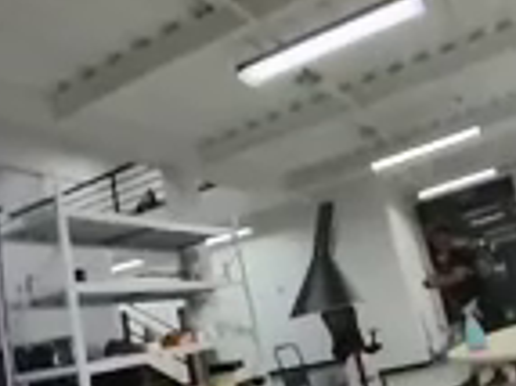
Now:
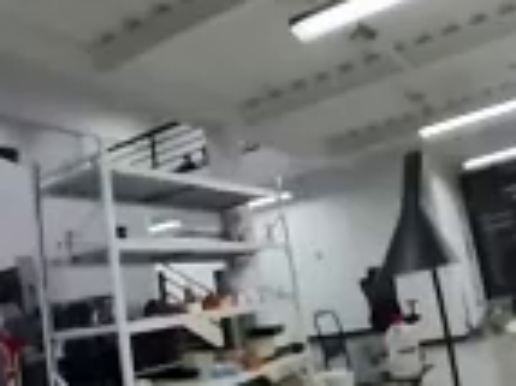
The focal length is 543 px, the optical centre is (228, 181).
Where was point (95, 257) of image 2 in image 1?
[54, 301]
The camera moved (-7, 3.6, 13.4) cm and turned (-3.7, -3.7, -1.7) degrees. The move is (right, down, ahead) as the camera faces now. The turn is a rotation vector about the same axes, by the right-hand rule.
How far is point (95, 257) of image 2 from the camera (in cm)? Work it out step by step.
Match in image 1: (54, 301)
Lens distortion: too large to triangulate
Estimated depth: about 298.7 cm
